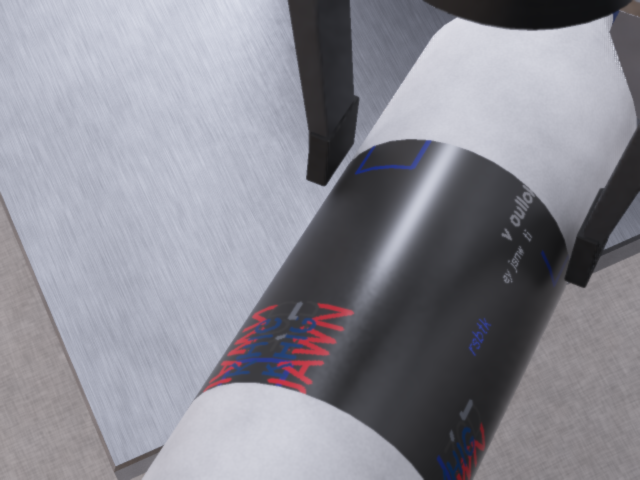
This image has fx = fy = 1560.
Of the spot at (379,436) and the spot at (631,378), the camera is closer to the spot at (379,436).
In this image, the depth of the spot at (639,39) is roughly thirty-one inches.
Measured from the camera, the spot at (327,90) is twenty inches away.
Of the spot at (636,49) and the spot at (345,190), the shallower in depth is the spot at (345,190).
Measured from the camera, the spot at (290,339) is eighteen inches away.
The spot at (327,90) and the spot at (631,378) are thirty-nine inches apart.
